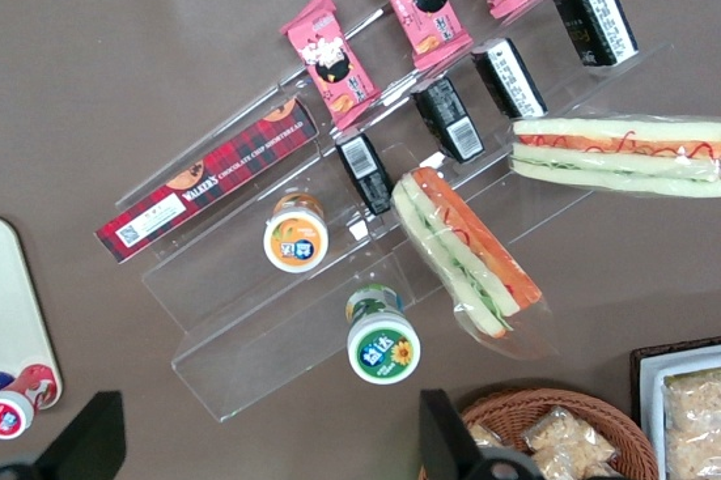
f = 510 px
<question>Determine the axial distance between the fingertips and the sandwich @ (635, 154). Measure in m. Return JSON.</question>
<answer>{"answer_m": 0.212}</answer>
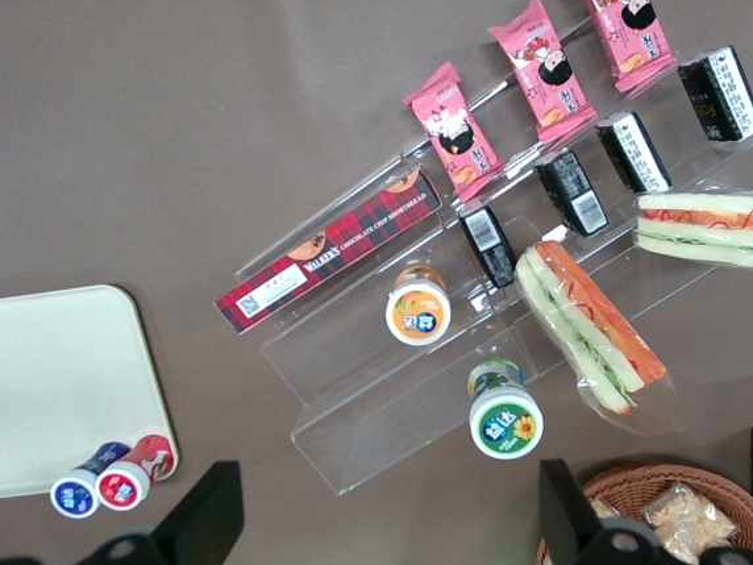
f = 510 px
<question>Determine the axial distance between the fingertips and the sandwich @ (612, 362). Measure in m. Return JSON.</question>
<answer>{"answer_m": 0.210}</answer>
